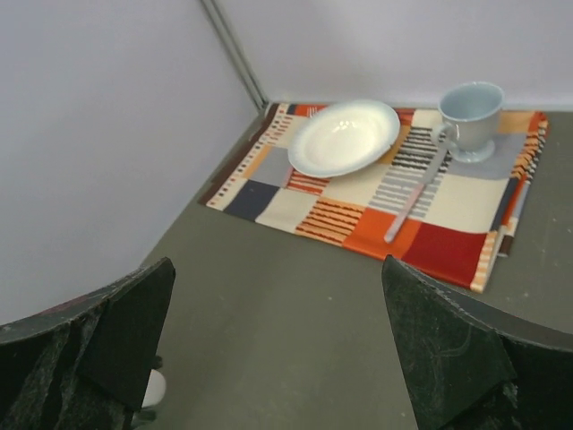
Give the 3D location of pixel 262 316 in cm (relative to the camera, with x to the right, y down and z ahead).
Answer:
(-3.5, 14.7, 52.4)

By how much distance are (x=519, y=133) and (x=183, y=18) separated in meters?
0.67

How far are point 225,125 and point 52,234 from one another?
1.465ft

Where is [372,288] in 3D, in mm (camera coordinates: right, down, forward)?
(118, 98, 484)

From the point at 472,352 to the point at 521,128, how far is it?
58.0cm

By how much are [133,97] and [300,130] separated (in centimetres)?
33.2

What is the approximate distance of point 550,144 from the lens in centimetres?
51.5

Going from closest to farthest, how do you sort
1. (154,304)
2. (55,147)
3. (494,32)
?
(154,304) < (494,32) < (55,147)

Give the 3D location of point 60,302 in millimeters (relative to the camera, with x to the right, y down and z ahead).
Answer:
(-421, 157, 647)

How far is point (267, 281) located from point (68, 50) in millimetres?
506

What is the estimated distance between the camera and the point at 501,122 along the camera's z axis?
558 mm

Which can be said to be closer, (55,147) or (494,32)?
(494,32)

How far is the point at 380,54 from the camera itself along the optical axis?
0.66 metres

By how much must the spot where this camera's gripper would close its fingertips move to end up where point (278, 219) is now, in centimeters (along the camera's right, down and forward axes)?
(-1.0, -1.7, 48.1)

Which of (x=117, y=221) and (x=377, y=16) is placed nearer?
(x=377, y=16)

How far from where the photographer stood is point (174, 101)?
2.459 ft

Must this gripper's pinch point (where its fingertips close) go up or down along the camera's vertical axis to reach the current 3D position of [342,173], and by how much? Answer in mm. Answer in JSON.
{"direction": "up", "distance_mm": 94}

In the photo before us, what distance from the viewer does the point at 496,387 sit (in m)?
0.07

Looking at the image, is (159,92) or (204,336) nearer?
(204,336)

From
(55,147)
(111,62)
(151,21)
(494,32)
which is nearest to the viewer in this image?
(494,32)

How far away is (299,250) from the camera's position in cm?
57.3

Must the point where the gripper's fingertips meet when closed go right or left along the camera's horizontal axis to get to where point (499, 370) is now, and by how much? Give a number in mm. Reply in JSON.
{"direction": "right", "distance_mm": 47}

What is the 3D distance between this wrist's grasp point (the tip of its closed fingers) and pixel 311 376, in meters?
0.35

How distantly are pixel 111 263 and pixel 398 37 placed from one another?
698mm

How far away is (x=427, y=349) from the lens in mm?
104

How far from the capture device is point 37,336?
0.07 m

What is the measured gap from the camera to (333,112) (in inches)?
27.93
